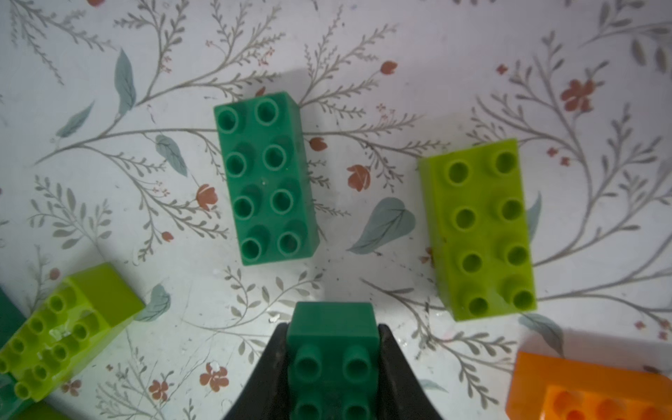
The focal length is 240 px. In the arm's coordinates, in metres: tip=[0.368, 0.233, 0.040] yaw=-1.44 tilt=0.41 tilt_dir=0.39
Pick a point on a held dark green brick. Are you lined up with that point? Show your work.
Held dark green brick: pixel (333, 364)
Where the gripper would land: (335, 339)
Offset right in the image ≈ 0.001 m
Offset up in the image ≈ 0.002 m
Image right, in the arm's axes = (cos(yaw), sin(yaw)) = (cos(-1.44), sin(-1.44)) = (0.130, -0.991)
Image up, in the arm's axes = (-sin(yaw), cos(yaw)) = (0.991, 0.130)
Move = offset right × image right + offset up × image up = 0.001 × (0.130, -0.991) + 0.002 × (0.991, 0.130) = (0.002, -0.001) m
Goal = tip + move = (0.368, 0.233) + (0.002, -0.001) = (0.370, 0.232) m
Distance to move = √(0.002² + (-0.001)²) = 0.002 m
Lined up (within 0.02 m)? 0.002 < 0.02, so yes
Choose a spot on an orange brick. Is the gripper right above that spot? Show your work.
Orange brick: pixel (589, 389)
Where the gripper would land: (335, 339)
Offset right in the image ≈ 0.103 m
Offset up in the image ≈ -0.019 m
Image right, in the arm's axes = (cos(yaw), sin(yaw)) = (cos(-1.44), sin(-1.44)) = (0.130, -0.991)
Image up, in the arm's axes = (-sin(yaw), cos(yaw)) = (0.991, 0.130)
Move = offset right × image right + offset up × image up = 0.103 × (0.130, -0.991) + (-0.019) × (0.991, 0.130) = (-0.005, -0.105) m
Goal = tip + move = (0.368, 0.233) + (-0.005, -0.105) = (0.363, 0.128) m
Distance to move = √((-0.005)² + (-0.105)²) = 0.105 m
Lined up (within 0.02 m)? 0.105 ≥ 0.02, so no
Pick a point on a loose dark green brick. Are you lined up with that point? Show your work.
Loose dark green brick: pixel (265, 179)
Where the gripper would land: (335, 339)
Offset right in the image ≈ -0.029 m
Offset up in the image ≈ 0.060 m
Image right, in the arm's axes = (cos(yaw), sin(yaw)) = (cos(-1.44), sin(-1.44)) = (0.130, -0.991)
Image up, in the arm's axes = (-sin(yaw), cos(yaw)) = (0.991, 0.130)
Move = offset right × image right + offset up × image up = -0.029 × (0.130, -0.991) + 0.060 × (0.991, 0.130) = (0.056, 0.037) m
Goal = tip + move = (0.368, 0.233) + (0.056, 0.037) = (0.424, 0.270) m
Distance to move = √(0.056² + 0.037²) = 0.067 m
Lined up (within 0.02 m)? 0.067 ≥ 0.02, so no
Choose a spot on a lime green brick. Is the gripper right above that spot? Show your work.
Lime green brick: pixel (476, 228)
Where the gripper would land: (335, 339)
Offset right in the image ≈ 0.054 m
Offset up in the image ≈ 0.043 m
Image right, in the arm's axes = (cos(yaw), sin(yaw)) = (cos(-1.44), sin(-1.44)) = (0.130, -0.991)
Image up, in the arm's axes = (-sin(yaw), cos(yaw)) = (0.991, 0.130)
Move = offset right × image right + offset up × image up = 0.054 × (0.130, -0.991) + 0.043 × (0.991, 0.130) = (0.050, -0.048) m
Goal = tip + move = (0.368, 0.233) + (0.050, -0.048) = (0.418, 0.185) m
Distance to move = √(0.050² + (-0.048)²) = 0.069 m
Lined up (within 0.02 m)? 0.069 ≥ 0.02, so no
